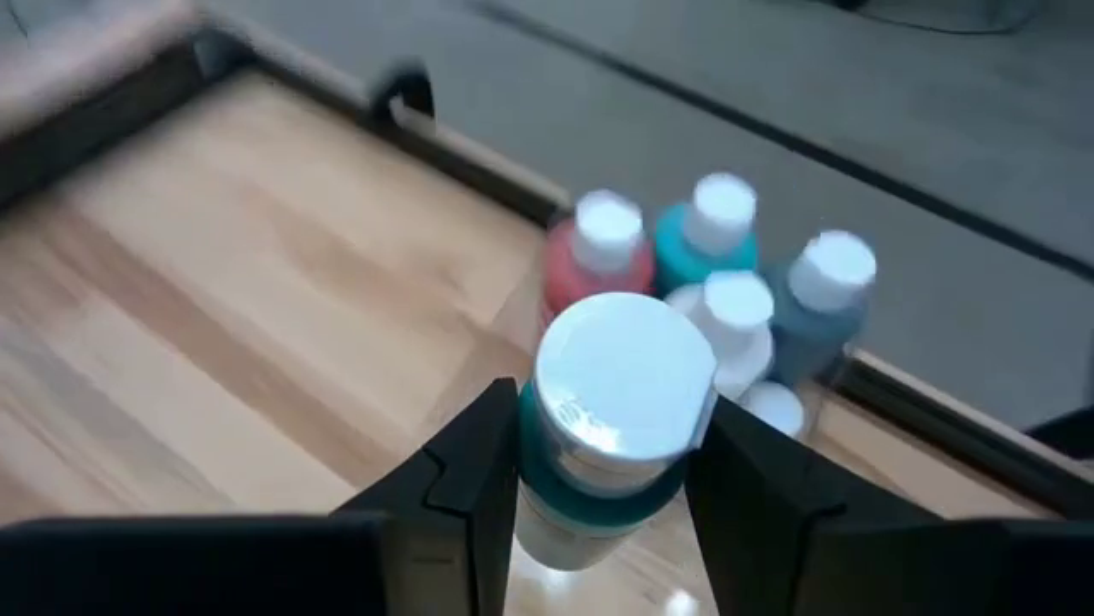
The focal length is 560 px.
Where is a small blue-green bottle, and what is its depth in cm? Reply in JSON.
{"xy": [705, 238], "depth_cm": 24.2}
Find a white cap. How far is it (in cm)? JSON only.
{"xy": [833, 271], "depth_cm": 22.6}
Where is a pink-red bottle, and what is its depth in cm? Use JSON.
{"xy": [599, 259], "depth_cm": 23.1}
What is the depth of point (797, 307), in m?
0.239
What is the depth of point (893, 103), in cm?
201.1
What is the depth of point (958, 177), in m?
1.832
